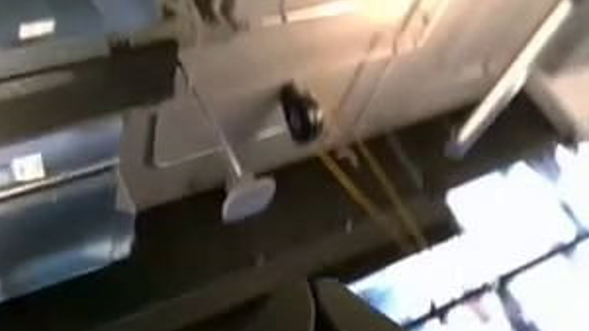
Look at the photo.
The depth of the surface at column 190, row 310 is 387 cm.
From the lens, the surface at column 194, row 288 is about 394 cm away.
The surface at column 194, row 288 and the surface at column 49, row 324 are 89 cm apart.
